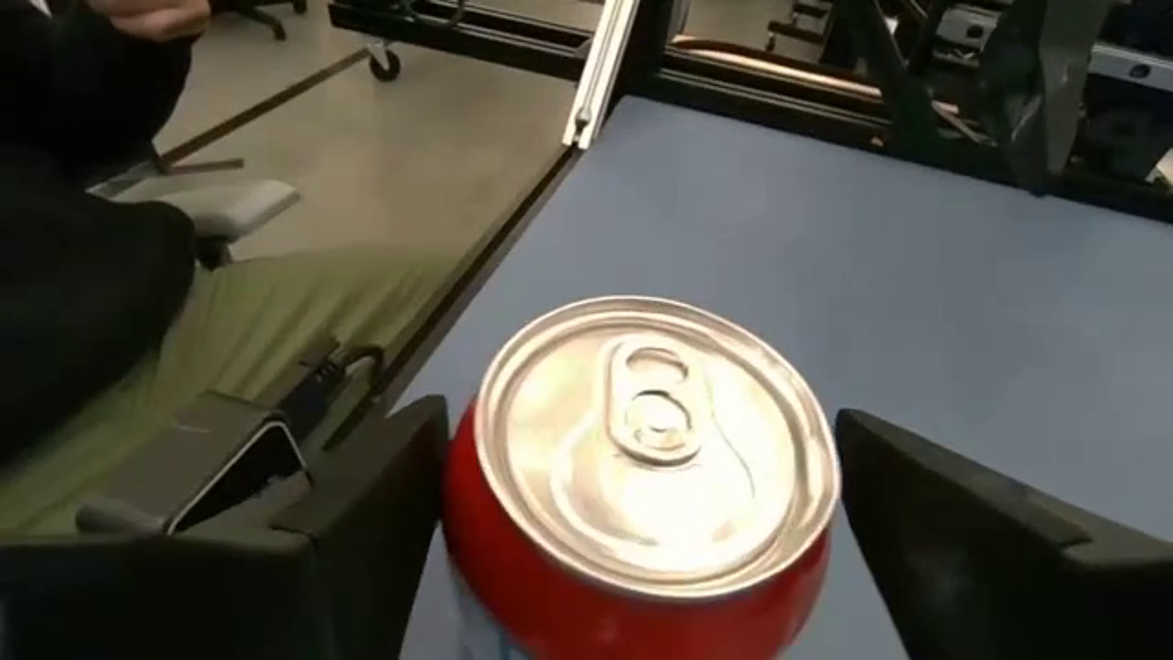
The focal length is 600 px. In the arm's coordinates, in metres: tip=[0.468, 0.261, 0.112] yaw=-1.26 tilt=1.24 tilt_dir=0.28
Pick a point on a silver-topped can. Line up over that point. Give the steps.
Silver-topped can: at (642, 486)
Spot straight below the gripper: (653, 434)
Gap right in the picture ≈ -0.005 m
Gap up in the picture ≈ -0.023 m
Picture right, in the arm's axes = (cos(yaw), sin(yaw)) = (cos(-1.26), sin(-1.26)) = (0.306, -0.952)
Picture up, in the arm's axes = (-sin(yaw), cos(yaw)) = (0.952, 0.306)
Move = gap right × picture right + gap up × picture up = -0.005 × (0.306, -0.952) + (-0.023) × (0.952, 0.306) = (-0.023, -0.002) m
New position = tip + move = (0.468, 0.261) + (-0.023, -0.002) = (0.445, 0.259) m
Distance to move = √((-0.023)² + (-0.002)²) = 0.023 m
Lined up before moving (within 0.02 m)? 0.023 ≥ 0.02, so no
